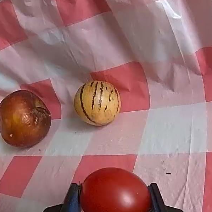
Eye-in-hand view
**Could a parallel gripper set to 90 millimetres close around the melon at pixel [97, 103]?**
yes

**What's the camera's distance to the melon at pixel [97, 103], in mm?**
approx. 201 millimetres

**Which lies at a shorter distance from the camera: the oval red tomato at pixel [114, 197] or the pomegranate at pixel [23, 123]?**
the oval red tomato

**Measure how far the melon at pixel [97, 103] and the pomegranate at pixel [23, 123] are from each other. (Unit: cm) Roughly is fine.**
approx. 9 centimetres

